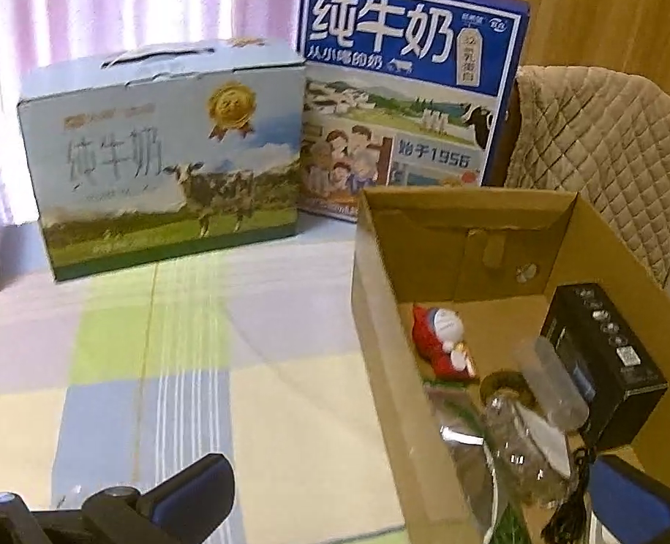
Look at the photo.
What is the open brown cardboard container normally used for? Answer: It is normally used for storing or transporting items.
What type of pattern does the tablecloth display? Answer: The tablecloth displays a plaid pattern of coloured blocks and stripes.
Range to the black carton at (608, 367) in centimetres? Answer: 36.9cm
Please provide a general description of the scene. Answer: A table covered with a patterned cloth holds two printed boxes with Chinese lettering and an open cardboard box containing assorted small items, including a red and white figurine and a black box. A chair with a quilted cover stands behind the table, and a pinkish-purple curtain is visible in the background. Dark gripper parts appear along the bottom edge of the view.
